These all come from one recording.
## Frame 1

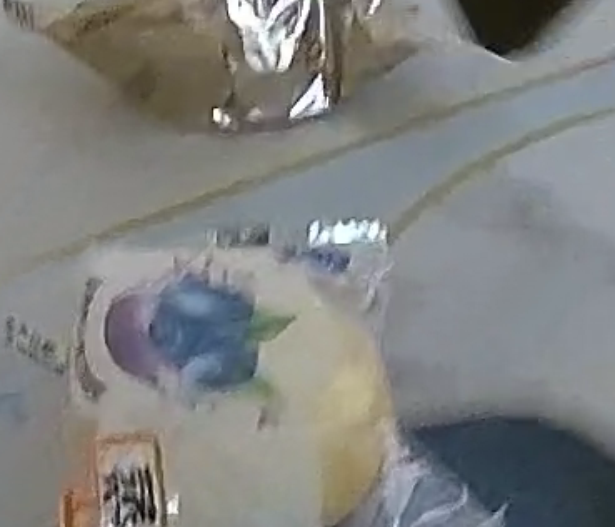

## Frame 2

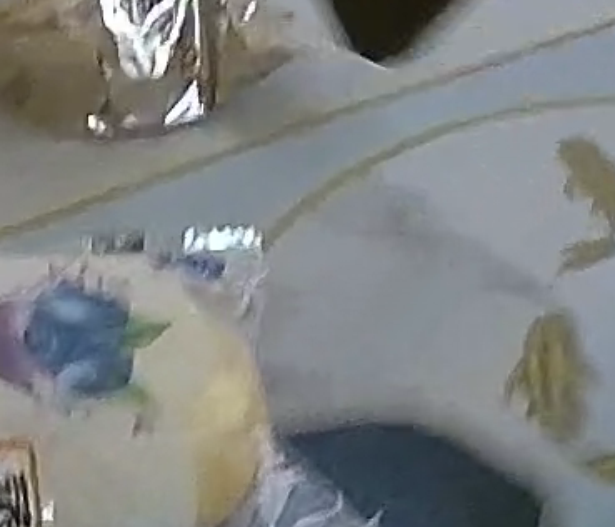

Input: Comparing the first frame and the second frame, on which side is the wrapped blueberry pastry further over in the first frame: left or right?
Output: Right
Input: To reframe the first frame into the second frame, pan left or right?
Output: Right
